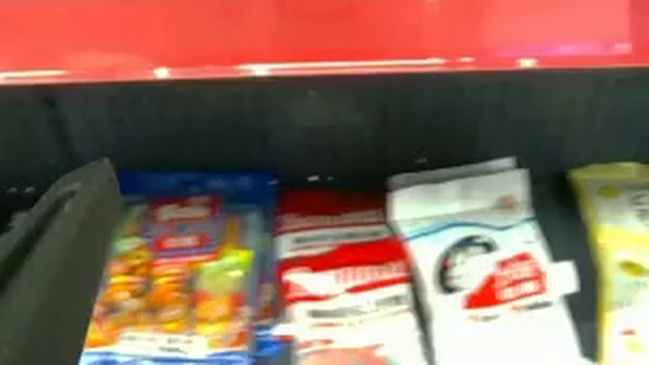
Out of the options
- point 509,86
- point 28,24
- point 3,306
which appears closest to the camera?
point 3,306

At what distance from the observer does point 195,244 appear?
2.230 feet

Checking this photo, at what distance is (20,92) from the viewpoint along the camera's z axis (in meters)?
0.688

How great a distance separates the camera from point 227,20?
0.977ft

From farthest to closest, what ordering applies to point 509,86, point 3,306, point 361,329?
1. point 509,86
2. point 361,329
3. point 3,306

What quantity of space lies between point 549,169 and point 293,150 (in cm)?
29.0

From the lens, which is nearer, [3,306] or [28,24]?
[3,306]

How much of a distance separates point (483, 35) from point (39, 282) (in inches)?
9.58

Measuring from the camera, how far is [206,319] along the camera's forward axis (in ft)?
2.037

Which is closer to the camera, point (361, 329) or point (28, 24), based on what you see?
point (28, 24)

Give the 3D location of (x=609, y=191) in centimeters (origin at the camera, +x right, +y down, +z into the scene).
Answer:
(30.8, 1.0, 74.7)

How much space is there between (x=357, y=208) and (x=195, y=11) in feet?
1.513

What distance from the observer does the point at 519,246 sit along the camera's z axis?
656 millimetres

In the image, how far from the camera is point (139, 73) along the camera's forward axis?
304 mm

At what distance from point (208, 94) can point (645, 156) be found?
487 millimetres

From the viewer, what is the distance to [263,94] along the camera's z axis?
70.3 cm

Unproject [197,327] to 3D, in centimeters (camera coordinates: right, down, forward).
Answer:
(-11.1, 12.8, 61.4)

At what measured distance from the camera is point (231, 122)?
0.721 meters

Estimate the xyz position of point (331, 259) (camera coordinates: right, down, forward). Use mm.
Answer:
(8, 73, 658)

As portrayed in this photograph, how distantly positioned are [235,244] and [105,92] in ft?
0.639

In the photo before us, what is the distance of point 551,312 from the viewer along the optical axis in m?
0.622

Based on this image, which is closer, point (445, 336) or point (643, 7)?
point (643, 7)

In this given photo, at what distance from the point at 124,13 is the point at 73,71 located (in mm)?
33
